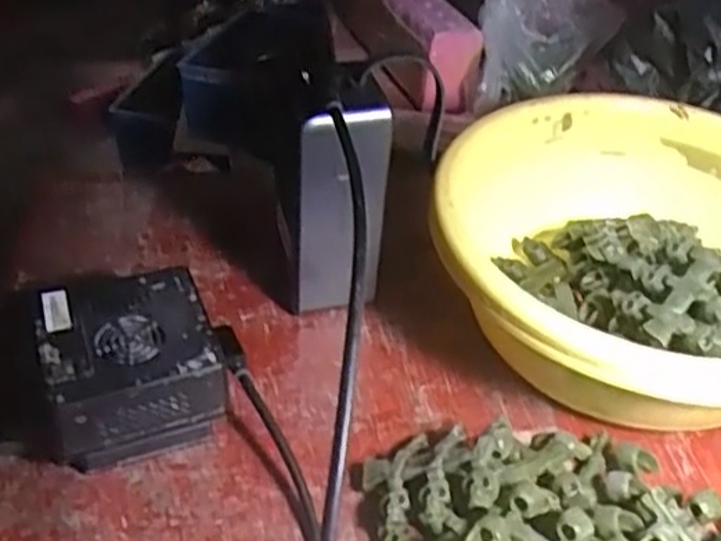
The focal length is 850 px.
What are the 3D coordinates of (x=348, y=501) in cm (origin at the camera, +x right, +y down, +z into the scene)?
(-0.6, 10.4, 38.5)

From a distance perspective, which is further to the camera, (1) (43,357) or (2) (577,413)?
(2) (577,413)

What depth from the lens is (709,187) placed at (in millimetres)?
517

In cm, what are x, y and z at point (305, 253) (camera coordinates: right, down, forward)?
(-2.9, -0.9, 44.7)

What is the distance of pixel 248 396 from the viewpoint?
410 millimetres

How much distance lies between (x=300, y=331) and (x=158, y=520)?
0.430ft

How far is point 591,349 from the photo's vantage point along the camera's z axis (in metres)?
0.365

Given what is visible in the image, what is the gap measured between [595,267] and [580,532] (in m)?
0.175

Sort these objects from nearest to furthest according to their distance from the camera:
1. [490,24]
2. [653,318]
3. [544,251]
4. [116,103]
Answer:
1. [653,318]
2. [544,251]
3. [490,24]
4. [116,103]

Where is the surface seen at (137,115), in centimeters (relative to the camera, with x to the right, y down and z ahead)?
(-46.5, -32.4, 177.5)

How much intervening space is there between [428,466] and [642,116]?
270 millimetres

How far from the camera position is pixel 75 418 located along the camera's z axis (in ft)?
1.182

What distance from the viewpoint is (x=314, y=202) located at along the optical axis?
1.375ft

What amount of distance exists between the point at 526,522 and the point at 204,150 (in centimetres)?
89.1

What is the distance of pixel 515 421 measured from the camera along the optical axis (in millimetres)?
427

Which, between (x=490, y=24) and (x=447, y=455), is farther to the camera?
(x=490, y=24)

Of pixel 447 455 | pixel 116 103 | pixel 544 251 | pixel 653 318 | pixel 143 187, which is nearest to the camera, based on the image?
pixel 447 455

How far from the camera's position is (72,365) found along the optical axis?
14.50 inches

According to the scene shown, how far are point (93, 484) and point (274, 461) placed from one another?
0.081 meters

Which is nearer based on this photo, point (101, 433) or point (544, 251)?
point (101, 433)

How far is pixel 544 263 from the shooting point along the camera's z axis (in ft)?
1.592

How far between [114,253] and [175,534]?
198 millimetres

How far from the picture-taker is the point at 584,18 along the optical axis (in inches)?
25.70
